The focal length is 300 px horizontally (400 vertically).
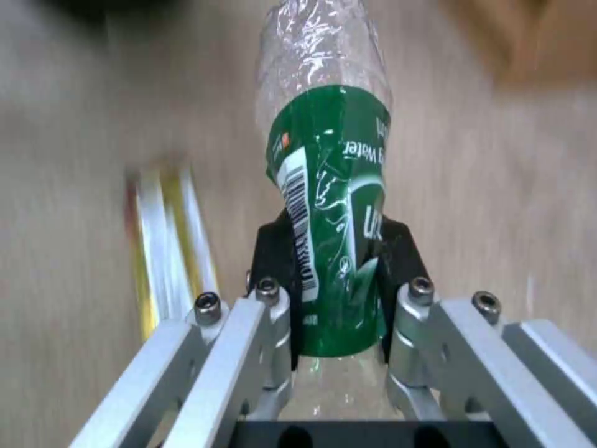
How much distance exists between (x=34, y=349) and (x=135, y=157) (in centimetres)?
15.6

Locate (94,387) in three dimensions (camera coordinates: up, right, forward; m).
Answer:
(-0.090, -0.153, 0.226)

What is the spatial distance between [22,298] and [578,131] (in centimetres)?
72.2

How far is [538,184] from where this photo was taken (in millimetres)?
409

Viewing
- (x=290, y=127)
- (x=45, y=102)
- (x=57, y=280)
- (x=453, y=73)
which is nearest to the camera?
(x=290, y=127)

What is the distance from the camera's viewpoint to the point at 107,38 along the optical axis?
1.260 feet

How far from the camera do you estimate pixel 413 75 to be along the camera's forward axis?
0.464 metres

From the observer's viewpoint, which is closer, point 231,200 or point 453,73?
point 231,200

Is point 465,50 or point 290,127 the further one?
point 465,50

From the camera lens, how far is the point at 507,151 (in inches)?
16.78

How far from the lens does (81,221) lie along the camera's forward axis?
27.8 centimetres

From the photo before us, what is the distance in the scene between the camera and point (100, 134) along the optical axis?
32.1 centimetres

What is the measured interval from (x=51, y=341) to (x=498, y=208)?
0.472 m

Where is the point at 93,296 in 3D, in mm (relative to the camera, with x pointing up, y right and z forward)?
(-44, -172, 253)

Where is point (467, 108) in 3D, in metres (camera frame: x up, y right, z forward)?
(0.133, 0.254, 0.452)

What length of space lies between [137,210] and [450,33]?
0.548 m

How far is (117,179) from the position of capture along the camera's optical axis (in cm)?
30.3

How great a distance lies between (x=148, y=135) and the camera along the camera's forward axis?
13.06 inches

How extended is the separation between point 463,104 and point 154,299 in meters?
0.460

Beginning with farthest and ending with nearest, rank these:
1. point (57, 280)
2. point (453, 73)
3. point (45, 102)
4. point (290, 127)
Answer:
point (453, 73)
point (45, 102)
point (57, 280)
point (290, 127)

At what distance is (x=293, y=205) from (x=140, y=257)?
217 mm

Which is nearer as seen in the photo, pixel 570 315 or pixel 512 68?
pixel 570 315

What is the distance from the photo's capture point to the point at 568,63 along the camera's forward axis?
562 millimetres
